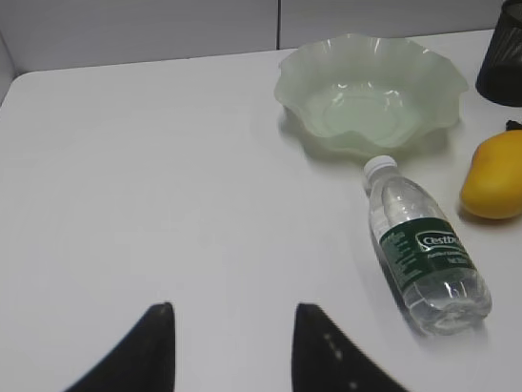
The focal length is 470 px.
For the bottle at [443, 288] to come late in a sideways sweep across the picture, which side should the sweep start on, right or left?
=> left
If a tool sits on the left side of the fruit at [493, 193] in the camera's view and pushes it sideways, will the fruit at [493, 193] move away from the gripper?
=> yes
